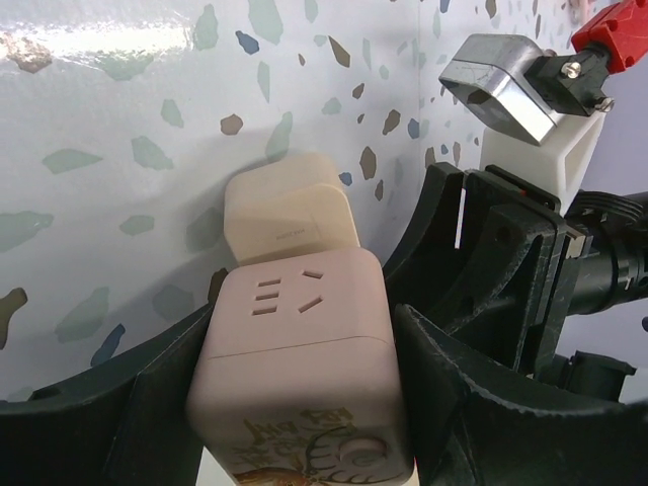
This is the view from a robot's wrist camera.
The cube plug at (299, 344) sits 0.103 m from the camera.
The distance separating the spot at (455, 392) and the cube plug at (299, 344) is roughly 0.042 m.
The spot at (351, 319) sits 0.107 m from the camera.
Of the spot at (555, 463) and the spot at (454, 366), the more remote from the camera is the spot at (454, 366).
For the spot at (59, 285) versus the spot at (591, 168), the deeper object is the spot at (591, 168).
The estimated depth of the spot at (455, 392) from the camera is 0.077 m.
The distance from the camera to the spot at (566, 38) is 0.437 m.
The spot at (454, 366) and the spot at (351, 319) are 0.030 m apart.
